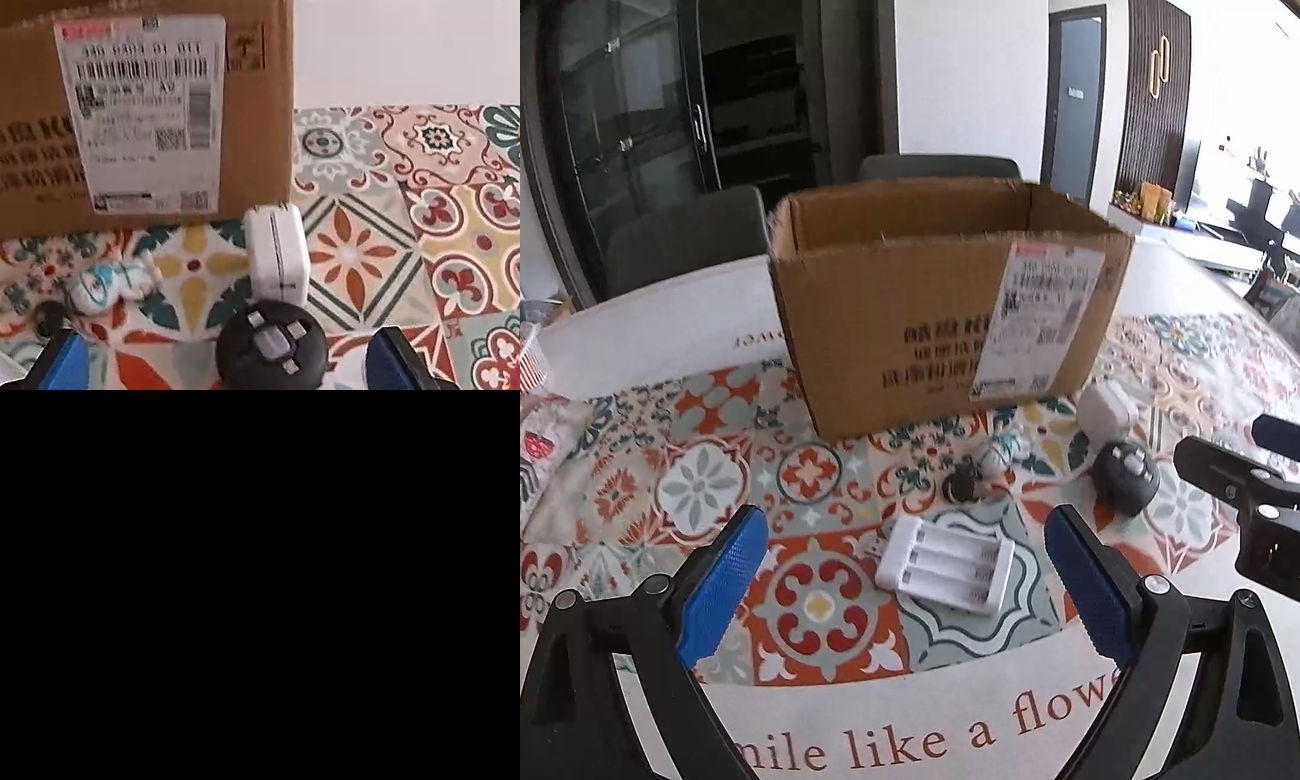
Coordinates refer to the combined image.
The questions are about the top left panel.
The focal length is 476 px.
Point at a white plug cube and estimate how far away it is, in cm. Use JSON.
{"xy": [276, 255], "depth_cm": 22.5}
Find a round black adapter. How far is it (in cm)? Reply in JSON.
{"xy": [270, 359], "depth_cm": 20.8}
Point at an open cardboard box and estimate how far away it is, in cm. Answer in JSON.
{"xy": [97, 113], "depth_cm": 22.3}
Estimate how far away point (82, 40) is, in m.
0.191
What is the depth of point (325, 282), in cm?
26.4
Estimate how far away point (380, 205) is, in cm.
29.7
